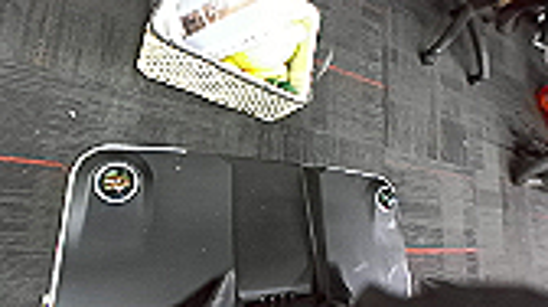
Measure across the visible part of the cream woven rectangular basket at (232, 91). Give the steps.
True size ≈ 37.9 cm
Edge pixels: (142, 48), (286, 117)
Apparent size = √((286 - 142)² + (117 - 48)²) = 160 px
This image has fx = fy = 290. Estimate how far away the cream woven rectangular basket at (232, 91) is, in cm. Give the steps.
Distance from the camera = focal length · true size / apparent size = 290 · 37.9 / 160 = 68.7 cm
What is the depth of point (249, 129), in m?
0.831
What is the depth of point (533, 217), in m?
1.700
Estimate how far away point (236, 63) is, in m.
0.714
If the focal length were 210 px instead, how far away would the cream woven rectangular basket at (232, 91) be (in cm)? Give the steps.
Distance from the camera = focal length · true size / apparent size = 210 · 37.9 / 160 = 49.7 cm
